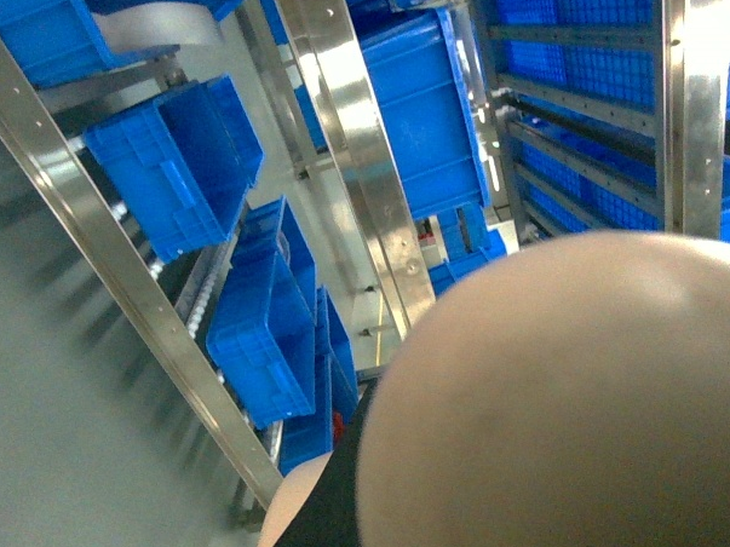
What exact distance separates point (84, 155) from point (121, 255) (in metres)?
0.29

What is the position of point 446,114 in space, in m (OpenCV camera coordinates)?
(0.142, -0.280, 0.858)

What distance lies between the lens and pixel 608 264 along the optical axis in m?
0.07

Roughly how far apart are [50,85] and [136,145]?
0.17 metres

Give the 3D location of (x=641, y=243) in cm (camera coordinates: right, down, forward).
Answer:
(4.1, -0.4, 7.2)

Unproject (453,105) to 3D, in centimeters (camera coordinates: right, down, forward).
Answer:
(15.4, -29.3, 85.1)

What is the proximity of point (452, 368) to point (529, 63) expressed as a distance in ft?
5.39

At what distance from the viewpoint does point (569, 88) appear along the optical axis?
125.8cm

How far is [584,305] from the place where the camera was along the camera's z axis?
0.219 feet

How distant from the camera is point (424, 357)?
2.98 inches

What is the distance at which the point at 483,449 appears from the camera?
0.206ft

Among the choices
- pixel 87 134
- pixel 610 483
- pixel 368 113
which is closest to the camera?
pixel 610 483

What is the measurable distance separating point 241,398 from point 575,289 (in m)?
1.32

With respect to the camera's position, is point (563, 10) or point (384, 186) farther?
point (563, 10)

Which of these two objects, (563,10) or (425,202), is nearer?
(425,202)

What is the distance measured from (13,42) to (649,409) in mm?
1086

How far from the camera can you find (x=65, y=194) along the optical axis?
95.4cm

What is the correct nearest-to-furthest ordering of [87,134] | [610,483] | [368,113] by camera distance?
[610,483], [368,113], [87,134]

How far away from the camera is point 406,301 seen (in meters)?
1.00

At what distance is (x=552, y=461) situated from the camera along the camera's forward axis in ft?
0.19

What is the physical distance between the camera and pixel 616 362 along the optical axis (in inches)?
2.34

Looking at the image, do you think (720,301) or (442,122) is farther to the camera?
(442,122)

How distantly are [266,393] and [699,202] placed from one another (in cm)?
107.7
